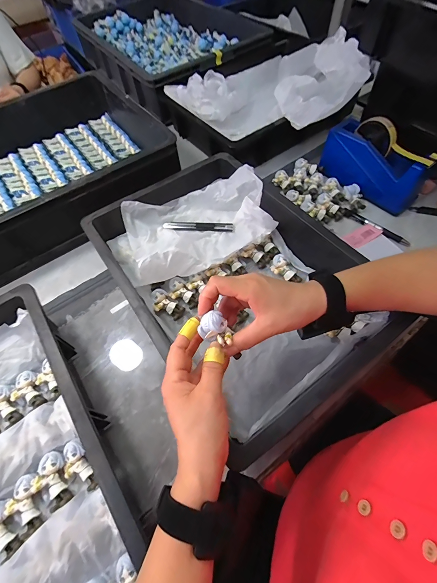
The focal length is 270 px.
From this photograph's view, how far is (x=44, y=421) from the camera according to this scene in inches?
14.15

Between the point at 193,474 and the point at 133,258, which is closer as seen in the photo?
the point at 193,474

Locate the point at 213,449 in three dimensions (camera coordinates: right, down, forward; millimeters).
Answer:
(-4, 132, 226)

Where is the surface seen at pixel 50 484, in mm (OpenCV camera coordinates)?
(-201, 230, 325)

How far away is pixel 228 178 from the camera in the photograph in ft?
1.769

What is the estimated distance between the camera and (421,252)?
304 mm

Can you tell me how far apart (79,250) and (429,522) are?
606 millimetres

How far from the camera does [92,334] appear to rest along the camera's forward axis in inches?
17.99

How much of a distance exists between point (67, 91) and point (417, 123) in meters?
0.790

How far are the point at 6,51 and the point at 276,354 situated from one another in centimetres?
122.9

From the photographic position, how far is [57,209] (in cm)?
47.4

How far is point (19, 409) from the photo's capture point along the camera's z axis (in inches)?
15.17

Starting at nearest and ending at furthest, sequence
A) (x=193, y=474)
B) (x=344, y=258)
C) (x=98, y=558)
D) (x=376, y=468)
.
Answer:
(x=193, y=474), (x=376, y=468), (x=98, y=558), (x=344, y=258)

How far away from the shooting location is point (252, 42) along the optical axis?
0.683 meters

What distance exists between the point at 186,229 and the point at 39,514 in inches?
17.99

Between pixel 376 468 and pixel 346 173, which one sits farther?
pixel 346 173

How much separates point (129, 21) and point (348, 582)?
1366mm

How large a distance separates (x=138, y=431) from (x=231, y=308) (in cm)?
21.7

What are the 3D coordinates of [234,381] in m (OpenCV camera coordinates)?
(0.024, 0.130, 0.392)

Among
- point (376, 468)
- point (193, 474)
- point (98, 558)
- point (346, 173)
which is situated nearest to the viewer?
point (193, 474)

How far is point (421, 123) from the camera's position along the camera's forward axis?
479 millimetres

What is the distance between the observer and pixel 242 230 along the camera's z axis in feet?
1.654

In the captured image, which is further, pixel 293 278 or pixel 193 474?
pixel 293 278
